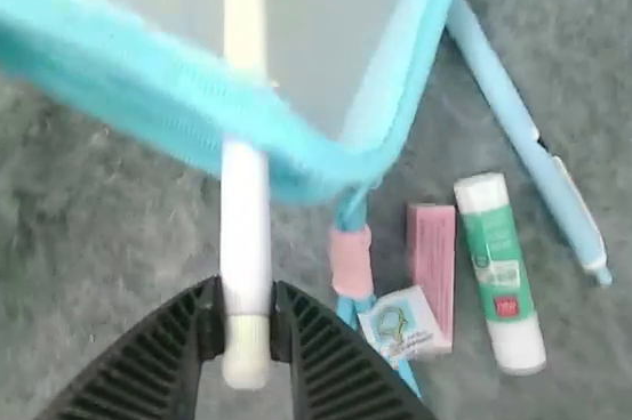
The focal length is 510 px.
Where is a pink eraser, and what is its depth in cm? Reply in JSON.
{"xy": [432, 223], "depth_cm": 20.7}
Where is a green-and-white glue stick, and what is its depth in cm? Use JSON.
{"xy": [482, 198], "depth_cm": 20.6}
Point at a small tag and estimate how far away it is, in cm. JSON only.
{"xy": [401, 329], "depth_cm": 20.9}
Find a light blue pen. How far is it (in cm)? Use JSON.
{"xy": [546, 168], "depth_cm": 21.4}
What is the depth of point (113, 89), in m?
0.146
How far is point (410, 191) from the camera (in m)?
0.220
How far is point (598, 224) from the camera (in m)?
0.227
